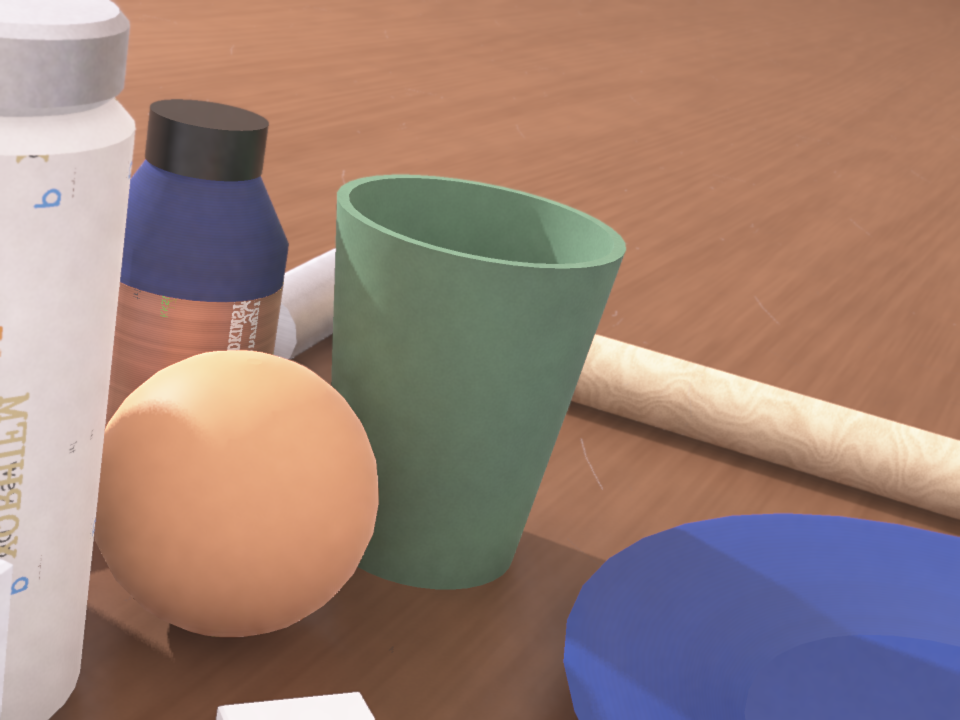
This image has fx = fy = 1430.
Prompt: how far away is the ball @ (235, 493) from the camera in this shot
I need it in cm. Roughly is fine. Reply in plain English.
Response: 30 cm, roughly.

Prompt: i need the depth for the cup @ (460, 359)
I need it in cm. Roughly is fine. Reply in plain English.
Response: Close to 34 cm.

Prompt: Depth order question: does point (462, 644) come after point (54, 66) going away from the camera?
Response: Yes

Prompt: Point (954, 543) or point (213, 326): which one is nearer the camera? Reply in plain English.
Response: That's point (213, 326).

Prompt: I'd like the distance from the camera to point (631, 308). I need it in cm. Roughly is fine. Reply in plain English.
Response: Close to 62 cm.

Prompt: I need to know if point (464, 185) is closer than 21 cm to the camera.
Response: No

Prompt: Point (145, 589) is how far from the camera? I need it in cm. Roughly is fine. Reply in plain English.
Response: It's about 31 cm away.

